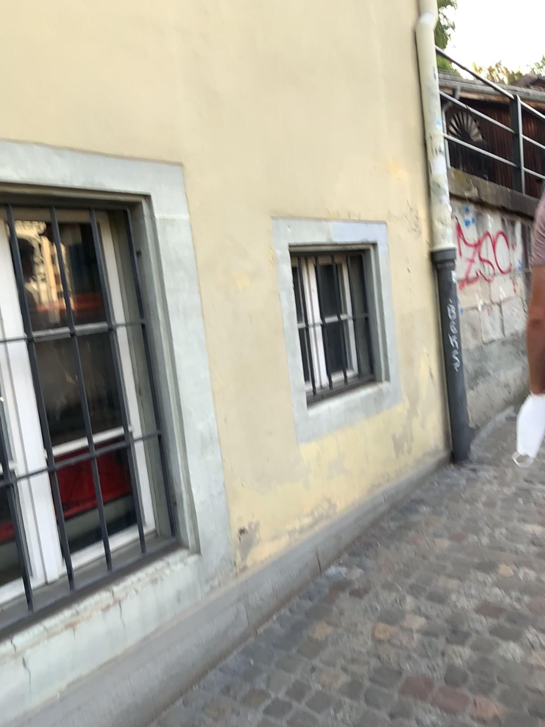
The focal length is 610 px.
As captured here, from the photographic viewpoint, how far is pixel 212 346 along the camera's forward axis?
238cm

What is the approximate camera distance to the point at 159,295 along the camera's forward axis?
219 centimetres

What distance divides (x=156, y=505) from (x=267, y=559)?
0.56 meters

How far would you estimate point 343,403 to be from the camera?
3.12 m

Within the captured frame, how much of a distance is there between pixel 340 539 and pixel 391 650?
0.79 m

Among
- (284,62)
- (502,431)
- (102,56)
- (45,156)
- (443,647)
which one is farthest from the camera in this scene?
(502,431)

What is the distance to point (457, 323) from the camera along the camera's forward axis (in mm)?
3947

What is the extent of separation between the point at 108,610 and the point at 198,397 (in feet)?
2.62

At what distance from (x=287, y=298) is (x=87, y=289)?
873 millimetres

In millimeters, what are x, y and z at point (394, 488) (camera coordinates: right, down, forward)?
(692, 727, 3479)

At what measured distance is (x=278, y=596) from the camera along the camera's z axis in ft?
8.51

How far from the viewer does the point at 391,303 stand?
3504 millimetres

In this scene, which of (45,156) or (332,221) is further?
(332,221)

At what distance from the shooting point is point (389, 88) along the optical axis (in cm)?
347

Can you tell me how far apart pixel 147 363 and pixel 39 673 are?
106 cm

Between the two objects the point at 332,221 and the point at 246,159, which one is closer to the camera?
the point at 246,159

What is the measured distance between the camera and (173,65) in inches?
88.4

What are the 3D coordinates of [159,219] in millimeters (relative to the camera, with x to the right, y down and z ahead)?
(-412, -513, 2186)

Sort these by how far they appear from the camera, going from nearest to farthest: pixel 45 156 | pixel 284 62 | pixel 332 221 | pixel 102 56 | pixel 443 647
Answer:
pixel 45 156, pixel 102 56, pixel 443 647, pixel 284 62, pixel 332 221

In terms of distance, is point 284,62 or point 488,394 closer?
point 284,62

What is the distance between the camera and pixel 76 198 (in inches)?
78.1

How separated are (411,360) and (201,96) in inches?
78.0

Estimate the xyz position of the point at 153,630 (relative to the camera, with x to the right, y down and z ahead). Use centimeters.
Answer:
(-42, 93, 211)
